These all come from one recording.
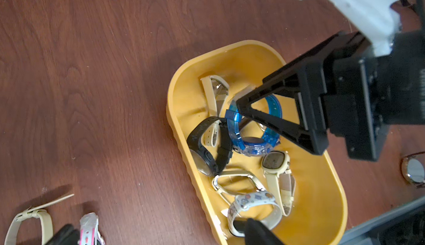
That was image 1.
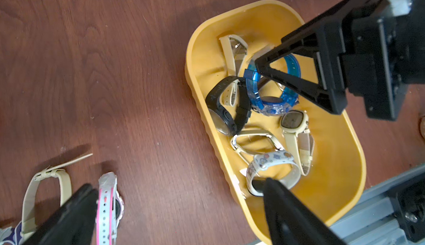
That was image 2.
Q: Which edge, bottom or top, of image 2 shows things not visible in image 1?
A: bottom
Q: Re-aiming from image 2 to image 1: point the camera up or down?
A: up
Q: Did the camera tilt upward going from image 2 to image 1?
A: yes
